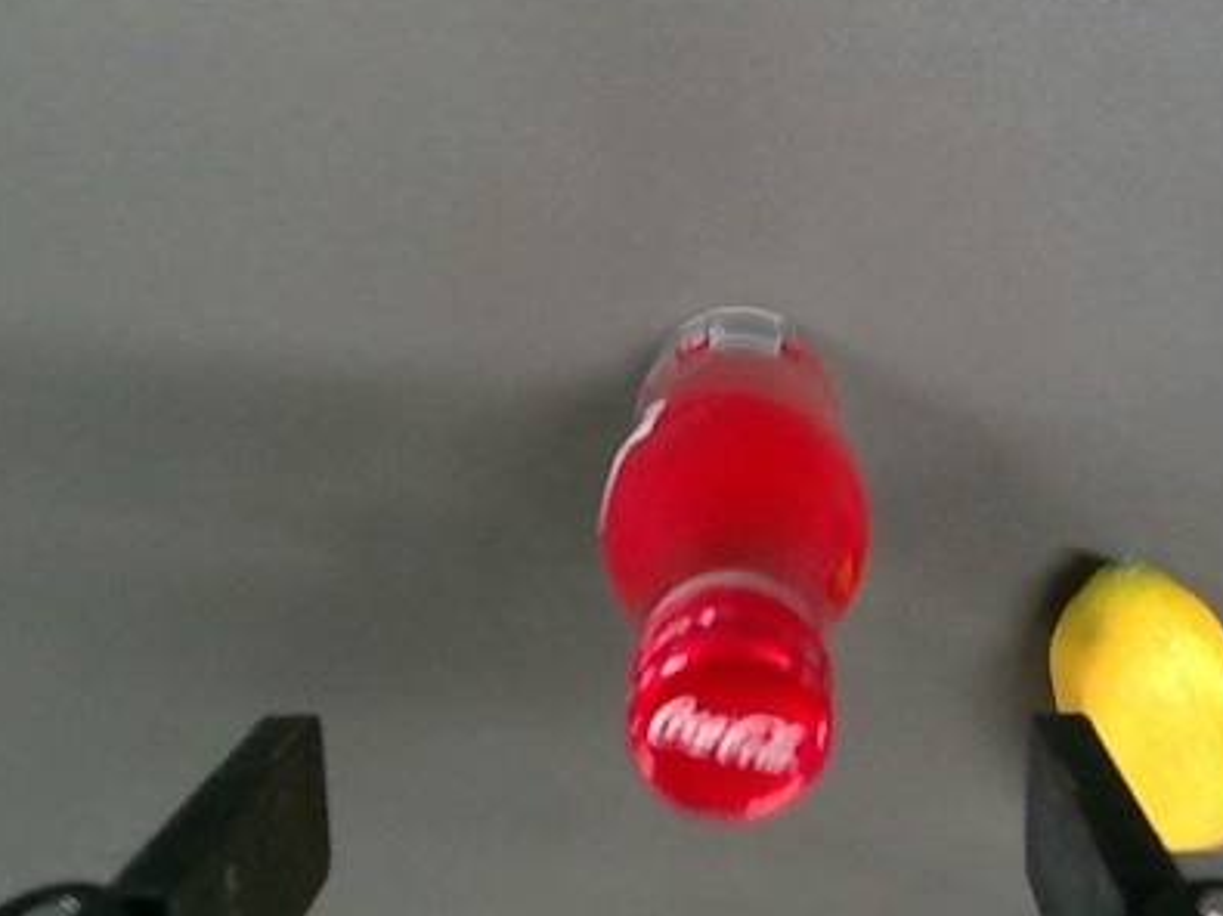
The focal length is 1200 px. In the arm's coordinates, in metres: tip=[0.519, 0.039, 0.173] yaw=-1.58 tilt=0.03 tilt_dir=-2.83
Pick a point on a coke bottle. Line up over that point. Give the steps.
Coke bottle: pixel (735, 509)
Spot straight below the gripper: (664, 732)
Error right in the picture ≈ 0.010 m
Error up in the picture ≈ 0.015 m
Picture right, in the arm's axes = (cos(yaw), sin(yaw)) = (cos(-1.58), sin(-1.58)) = (-0.009, -1.000)
Picture up, in the arm's axes = (-sin(yaw), cos(yaw)) = (1.000, -0.009)
Move = error right × picture right + error up × picture up = 0.010 × (-0.009, -1.000) + 0.015 × (1.000, -0.009) = (0.015, -0.010) m
Goal = tip + move = (0.519, 0.039) + (0.015, -0.010) = (0.534, 0.029) m
Length of the move = √(0.015² + (-0.010)²) = 0.018 m
Lined up already (within 0.02 m)? 0.018 < 0.02, so yes
